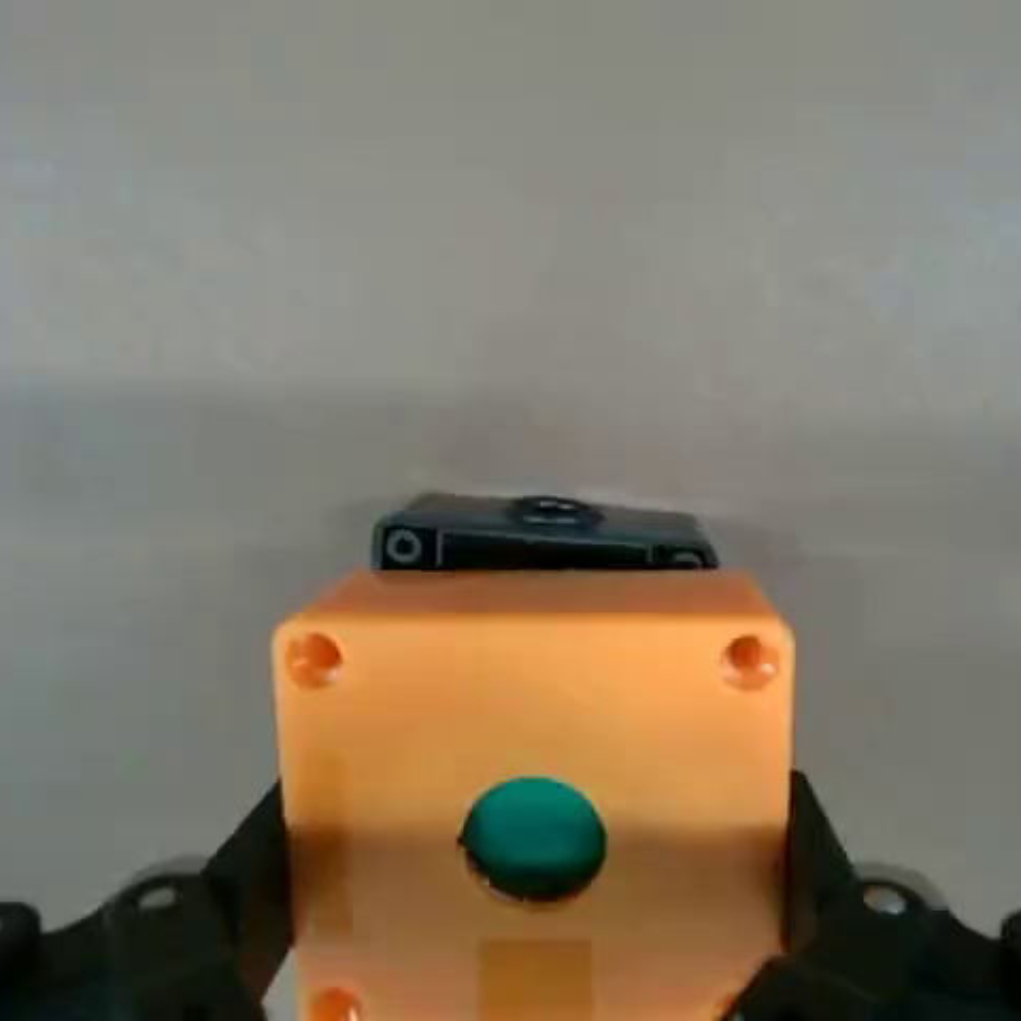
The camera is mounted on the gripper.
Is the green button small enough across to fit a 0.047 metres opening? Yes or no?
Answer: yes
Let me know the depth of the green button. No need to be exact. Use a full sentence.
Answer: The photo places the green button at a depth of 0.13 metres.
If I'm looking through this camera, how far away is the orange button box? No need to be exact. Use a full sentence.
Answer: Judging by eye, the orange button box is 0.12 metres from the camera.
